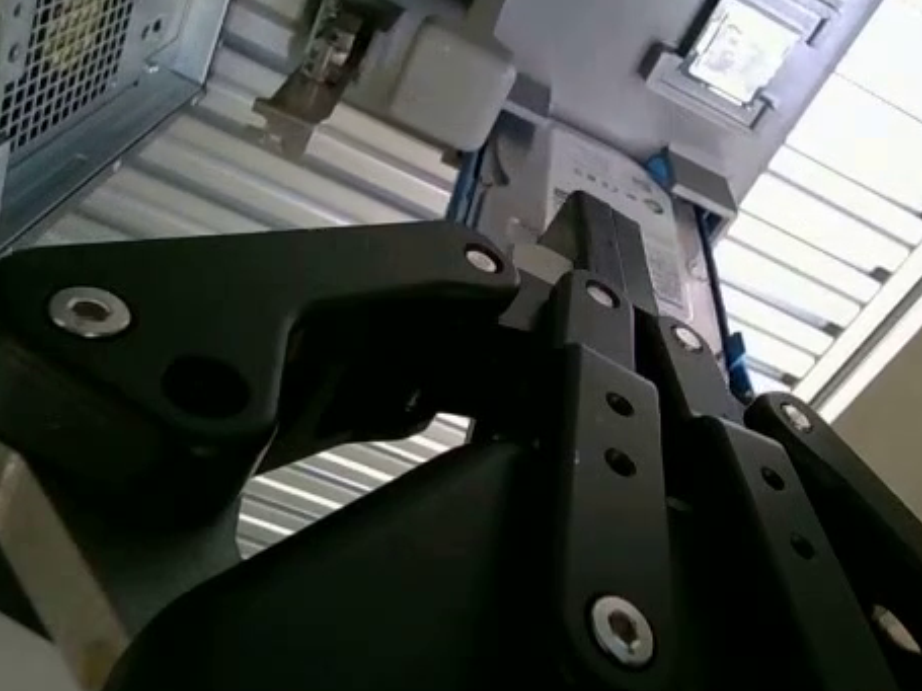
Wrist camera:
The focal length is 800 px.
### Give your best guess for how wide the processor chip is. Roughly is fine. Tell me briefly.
4 centimetres

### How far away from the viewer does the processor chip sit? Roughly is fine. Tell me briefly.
About 34 centimetres.

